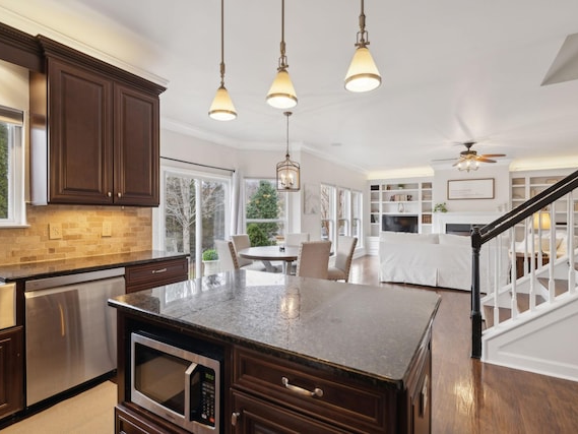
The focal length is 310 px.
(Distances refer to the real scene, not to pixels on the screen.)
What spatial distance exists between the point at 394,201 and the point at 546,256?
5202mm

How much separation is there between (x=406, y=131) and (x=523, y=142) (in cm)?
261

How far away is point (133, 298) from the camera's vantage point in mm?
1451

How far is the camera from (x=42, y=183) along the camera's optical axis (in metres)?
2.35

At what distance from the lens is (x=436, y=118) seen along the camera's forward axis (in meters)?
4.47

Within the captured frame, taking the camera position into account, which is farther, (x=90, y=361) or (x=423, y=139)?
(x=423, y=139)

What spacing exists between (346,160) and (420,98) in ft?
13.6

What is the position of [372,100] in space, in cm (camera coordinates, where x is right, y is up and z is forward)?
(103, 144, 379)

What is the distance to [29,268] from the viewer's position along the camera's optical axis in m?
2.19

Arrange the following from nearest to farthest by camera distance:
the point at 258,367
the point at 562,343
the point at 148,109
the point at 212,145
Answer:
the point at 258,367 → the point at 562,343 → the point at 148,109 → the point at 212,145

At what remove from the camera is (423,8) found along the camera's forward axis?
206cm

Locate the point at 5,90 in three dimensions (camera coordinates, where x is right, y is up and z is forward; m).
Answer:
(-2.06, 0.92, 2.31)

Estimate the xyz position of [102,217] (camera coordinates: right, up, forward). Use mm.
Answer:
(-1753, 0, 2951)

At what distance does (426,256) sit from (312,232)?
2279 millimetres

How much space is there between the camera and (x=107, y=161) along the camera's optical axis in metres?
2.66

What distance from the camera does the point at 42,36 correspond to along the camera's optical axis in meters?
2.24

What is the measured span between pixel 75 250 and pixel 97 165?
777 mm

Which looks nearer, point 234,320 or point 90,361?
point 234,320

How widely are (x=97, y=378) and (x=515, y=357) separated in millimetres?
3299

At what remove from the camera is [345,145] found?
626 cm

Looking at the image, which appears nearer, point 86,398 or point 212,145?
point 86,398

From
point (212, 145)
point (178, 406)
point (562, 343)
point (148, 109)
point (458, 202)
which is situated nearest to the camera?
point (178, 406)

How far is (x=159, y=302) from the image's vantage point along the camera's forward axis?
138 cm
